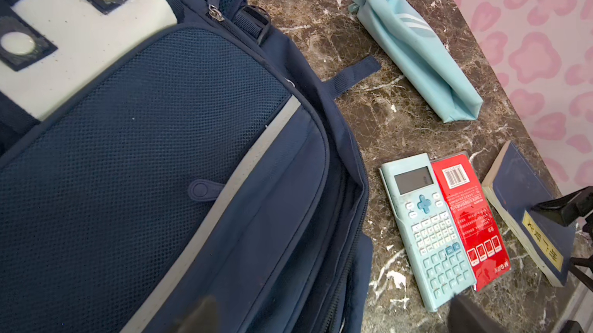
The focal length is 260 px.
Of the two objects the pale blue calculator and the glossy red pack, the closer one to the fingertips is the pale blue calculator.
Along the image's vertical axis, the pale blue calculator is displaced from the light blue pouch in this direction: down.
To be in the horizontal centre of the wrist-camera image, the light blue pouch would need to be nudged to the left.
